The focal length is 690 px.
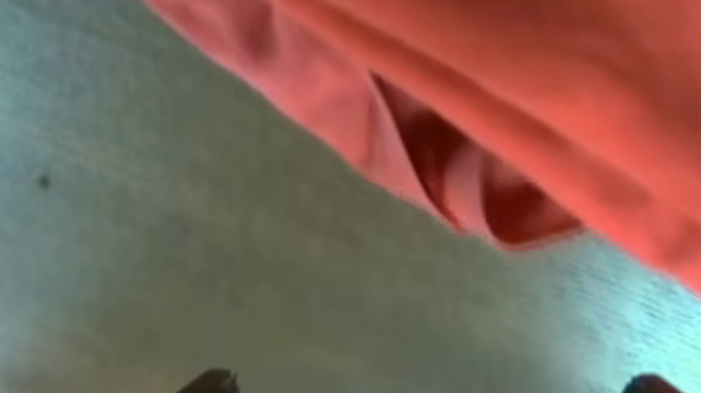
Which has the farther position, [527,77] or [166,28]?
[166,28]

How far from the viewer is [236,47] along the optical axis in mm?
154

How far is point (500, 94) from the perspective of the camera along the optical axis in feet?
0.457

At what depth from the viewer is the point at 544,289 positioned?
16.9 centimetres

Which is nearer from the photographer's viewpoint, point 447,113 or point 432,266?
point 447,113

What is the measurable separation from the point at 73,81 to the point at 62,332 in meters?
0.078

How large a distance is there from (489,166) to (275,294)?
7.1 cm

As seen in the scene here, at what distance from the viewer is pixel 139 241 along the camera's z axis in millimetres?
191

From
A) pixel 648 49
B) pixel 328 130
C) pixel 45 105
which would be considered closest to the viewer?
pixel 648 49

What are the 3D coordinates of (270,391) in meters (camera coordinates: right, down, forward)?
(-0.022, 0.055, 0.204)

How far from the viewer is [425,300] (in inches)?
7.03

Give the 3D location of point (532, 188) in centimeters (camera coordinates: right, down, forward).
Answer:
(4.1, -0.2, 15.2)

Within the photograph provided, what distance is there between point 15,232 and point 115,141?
4.4 cm

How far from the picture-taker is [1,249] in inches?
7.98

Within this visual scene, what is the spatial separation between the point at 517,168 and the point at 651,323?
2.25 inches

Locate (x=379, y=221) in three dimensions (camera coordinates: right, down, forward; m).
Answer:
(0.008, 0.006, 0.172)

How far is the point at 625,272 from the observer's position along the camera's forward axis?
0.163m

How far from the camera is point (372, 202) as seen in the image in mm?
170

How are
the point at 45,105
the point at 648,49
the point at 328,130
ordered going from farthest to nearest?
the point at 45,105 → the point at 328,130 → the point at 648,49

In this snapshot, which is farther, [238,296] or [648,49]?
[238,296]

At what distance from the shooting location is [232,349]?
0.200 metres

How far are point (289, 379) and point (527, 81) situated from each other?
4.37 inches
